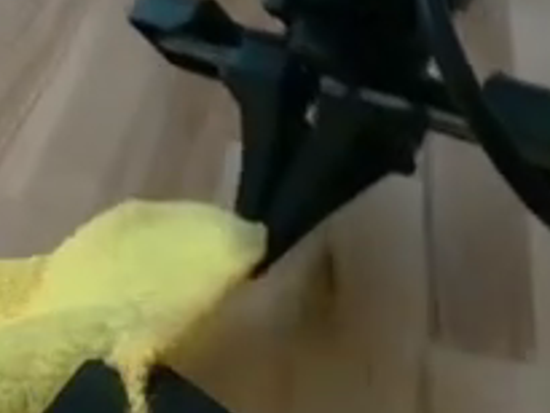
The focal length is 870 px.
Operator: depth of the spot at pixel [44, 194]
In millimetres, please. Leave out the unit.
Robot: 400
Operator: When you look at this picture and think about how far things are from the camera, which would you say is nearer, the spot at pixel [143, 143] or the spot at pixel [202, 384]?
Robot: spot at pixel [202, 384]
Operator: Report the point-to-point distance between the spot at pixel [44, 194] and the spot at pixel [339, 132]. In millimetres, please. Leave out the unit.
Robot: 153
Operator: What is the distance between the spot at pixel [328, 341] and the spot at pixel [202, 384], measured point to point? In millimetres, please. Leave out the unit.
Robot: 55
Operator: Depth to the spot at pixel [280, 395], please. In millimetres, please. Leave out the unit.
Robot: 337
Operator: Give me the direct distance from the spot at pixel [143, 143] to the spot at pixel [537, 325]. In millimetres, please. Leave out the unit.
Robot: 193
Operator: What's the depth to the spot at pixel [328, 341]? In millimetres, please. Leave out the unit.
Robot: 358
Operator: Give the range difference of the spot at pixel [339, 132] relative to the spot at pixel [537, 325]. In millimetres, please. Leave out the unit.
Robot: -56
